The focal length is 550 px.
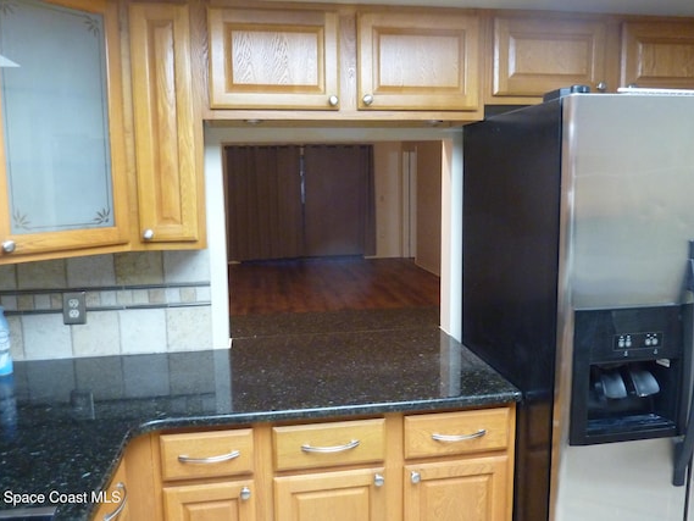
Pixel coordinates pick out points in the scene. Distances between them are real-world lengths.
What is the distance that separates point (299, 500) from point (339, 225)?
713 centimetres

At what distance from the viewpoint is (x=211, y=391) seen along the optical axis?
1.69 metres

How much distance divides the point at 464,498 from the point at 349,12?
5.14 ft

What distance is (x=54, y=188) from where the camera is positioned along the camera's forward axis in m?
1.52

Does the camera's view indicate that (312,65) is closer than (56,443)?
No

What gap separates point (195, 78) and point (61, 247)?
2.09ft

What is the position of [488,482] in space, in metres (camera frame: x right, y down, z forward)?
(0.44, 0.70, 1.72)

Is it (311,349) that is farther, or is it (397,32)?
(311,349)

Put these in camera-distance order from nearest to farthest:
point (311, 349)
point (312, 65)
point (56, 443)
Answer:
point (56, 443) → point (312, 65) → point (311, 349)

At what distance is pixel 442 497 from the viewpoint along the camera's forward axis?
169 cm

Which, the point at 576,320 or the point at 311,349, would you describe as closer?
the point at 576,320

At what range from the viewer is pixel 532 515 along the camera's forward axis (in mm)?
1641

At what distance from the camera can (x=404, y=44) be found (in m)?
1.76

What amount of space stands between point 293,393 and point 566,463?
793 millimetres

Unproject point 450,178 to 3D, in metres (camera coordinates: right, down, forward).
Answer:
(0.42, -0.33, 2.19)

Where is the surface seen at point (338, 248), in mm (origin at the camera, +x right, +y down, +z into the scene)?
(-136, -193, 8625)

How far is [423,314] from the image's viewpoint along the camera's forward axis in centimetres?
264

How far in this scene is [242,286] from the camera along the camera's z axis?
4.62 meters

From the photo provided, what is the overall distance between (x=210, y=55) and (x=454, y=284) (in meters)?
1.27

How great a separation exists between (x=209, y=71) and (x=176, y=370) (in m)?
1.00

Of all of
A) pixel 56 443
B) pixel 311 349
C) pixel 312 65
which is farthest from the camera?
pixel 311 349

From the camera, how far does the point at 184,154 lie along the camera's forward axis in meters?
1.69

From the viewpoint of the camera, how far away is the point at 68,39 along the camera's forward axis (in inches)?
59.5
